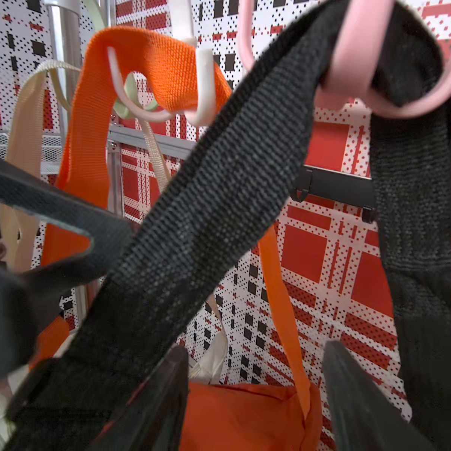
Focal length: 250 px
The orange bag at x=245, y=415 — how far ahead of the fingertips along the approach axis? Tell me briefly. -> The orange bag at x=245, y=415 is 3.3 inches ahead.
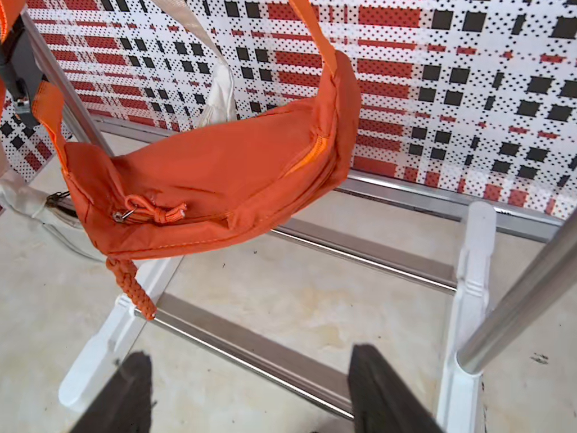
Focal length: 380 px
The buckle at x=13, y=58 — how far ahead of the fingertips along the approach axis? Tell me briefly. -> The buckle at x=13, y=58 is 6.2 inches ahead.
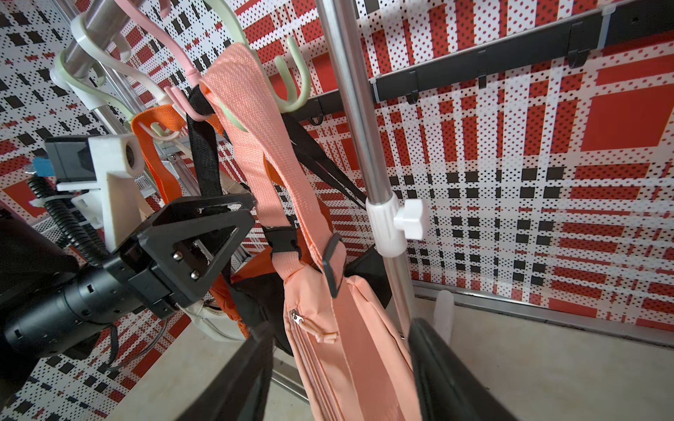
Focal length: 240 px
The bag strap at x=242, y=92 — how far ahead of the fingertips along the approach axis? Tell me briefly. -> The bag strap at x=242, y=92 is 4.9 inches ahead.
